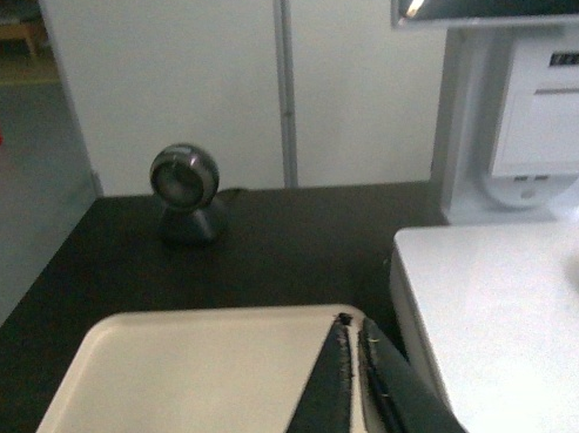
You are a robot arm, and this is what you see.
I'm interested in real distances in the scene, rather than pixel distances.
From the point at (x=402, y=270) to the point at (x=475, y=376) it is 139 mm.
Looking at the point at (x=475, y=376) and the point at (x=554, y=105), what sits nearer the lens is the point at (x=475, y=376).
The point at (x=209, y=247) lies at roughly 661 mm from the camera.
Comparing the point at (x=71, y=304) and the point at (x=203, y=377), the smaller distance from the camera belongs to the point at (x=203, y=377).
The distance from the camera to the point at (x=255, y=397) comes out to 435 mm.
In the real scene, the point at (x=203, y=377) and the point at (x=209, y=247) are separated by 234 mm, point to point.
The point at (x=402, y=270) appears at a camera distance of 455 mm.
